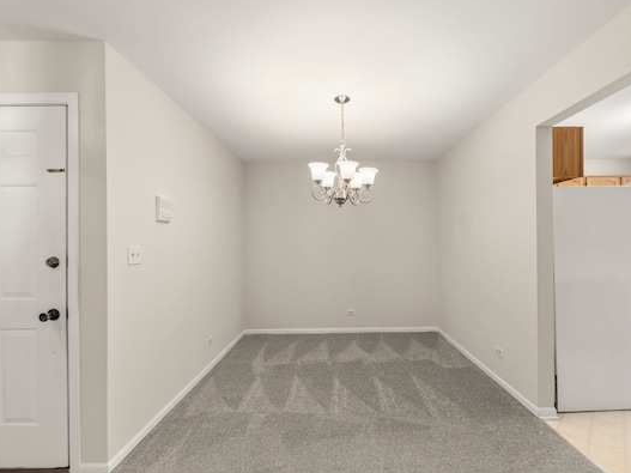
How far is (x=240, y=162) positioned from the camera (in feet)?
17.3

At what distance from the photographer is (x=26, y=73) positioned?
2282 millimetres

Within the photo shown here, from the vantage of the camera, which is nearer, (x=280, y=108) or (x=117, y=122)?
(x=117, y=122)

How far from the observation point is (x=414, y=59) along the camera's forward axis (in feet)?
7.73

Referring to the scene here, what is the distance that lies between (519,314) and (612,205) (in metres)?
1.21

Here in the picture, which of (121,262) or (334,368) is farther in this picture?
(334,368)

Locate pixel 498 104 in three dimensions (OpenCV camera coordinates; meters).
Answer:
(1.73, -1.24, 3.12)

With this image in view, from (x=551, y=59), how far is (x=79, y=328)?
12.0ft

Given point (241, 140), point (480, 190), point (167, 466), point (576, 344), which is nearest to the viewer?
point (167, 466)

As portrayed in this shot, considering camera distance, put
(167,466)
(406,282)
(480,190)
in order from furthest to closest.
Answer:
(406,282), (480,190), (167,466)

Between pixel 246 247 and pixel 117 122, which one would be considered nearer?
pixel 117 122

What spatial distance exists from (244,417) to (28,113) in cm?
262

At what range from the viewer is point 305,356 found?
14.1 ft

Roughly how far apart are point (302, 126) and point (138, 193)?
1895 millimetres

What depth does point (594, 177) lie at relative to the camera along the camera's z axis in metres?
4.86

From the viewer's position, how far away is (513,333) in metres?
3.01

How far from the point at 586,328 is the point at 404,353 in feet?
6.76

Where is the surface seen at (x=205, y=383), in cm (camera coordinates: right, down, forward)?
(-111, 150, 351)

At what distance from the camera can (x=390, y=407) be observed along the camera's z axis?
9.38ft

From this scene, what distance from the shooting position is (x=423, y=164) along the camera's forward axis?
5397 mm

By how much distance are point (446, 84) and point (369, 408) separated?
109 inches

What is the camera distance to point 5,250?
2.27m

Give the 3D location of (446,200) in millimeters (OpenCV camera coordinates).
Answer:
(1933, -528, 4907)
